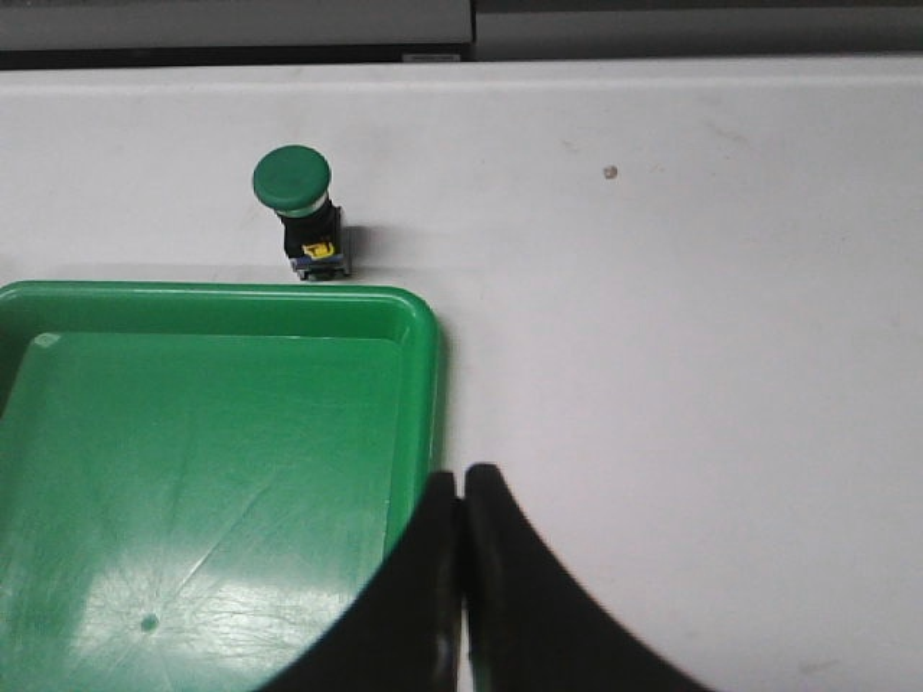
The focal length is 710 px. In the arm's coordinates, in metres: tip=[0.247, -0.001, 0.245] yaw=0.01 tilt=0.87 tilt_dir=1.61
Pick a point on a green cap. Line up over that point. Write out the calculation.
Green cap: at (293, 173)
Going straight down, the gripper lands at: (495, 655)
Gap right in the picture: about -0.088 m
Gap up in the picture: about 0.208 m
Picture right, in the arm's axes = (cos(yaw), sin(yaw)) = (cos(0.01), sin(0.01)) = (1.000, 0.010)
Picture up, in the arm's axes = (-sin(yaw), cos(yaw)) = (-0.010, 1.000)
Move = gap right * picture right + gap up * picture up = -0.088 * (1.000, 0.010) + 0.208 * (-0.010, 1.000) = (-0.090, 0.207) m
Goal = tip + move = (0.247, -0.001) + (-0.090, 0.207) = (0.157, 0.206) m
Length of the move = sqrt((-0.090)^2 + 0.207^2) = 0.226 m
Lined up before the move (within 0.02 m)? 0.226 >= 0.02, so no
